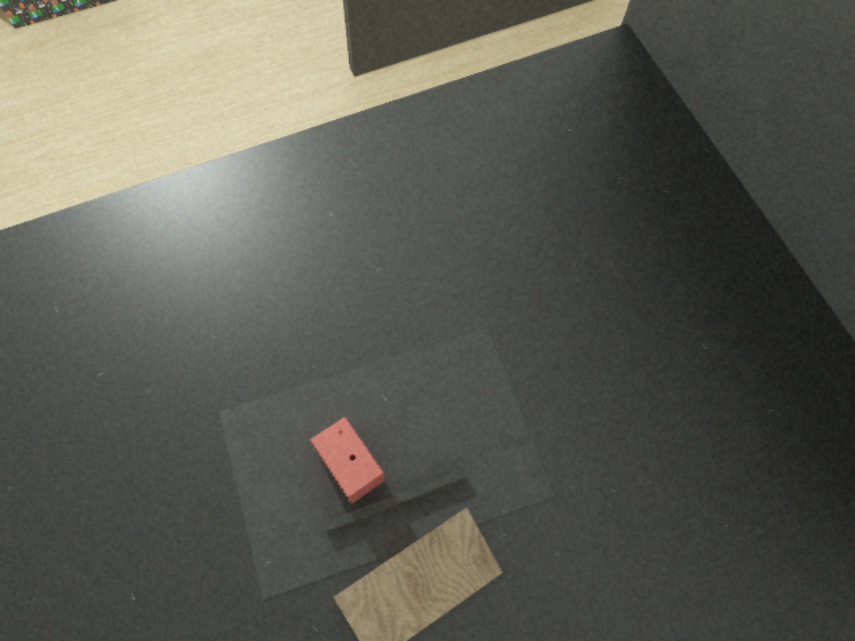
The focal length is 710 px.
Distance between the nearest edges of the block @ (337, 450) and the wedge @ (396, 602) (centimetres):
7.2
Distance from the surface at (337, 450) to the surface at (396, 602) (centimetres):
16.0
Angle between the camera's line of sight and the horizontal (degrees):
67
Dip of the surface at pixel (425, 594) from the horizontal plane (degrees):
28
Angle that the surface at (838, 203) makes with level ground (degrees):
90
